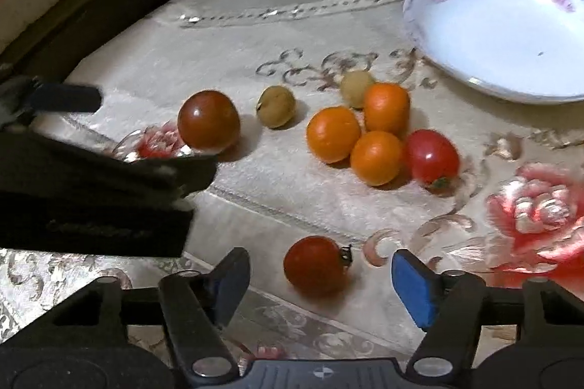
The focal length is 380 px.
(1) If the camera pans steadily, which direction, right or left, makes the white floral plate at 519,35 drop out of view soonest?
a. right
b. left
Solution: b
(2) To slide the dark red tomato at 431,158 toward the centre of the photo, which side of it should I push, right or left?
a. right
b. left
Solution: a
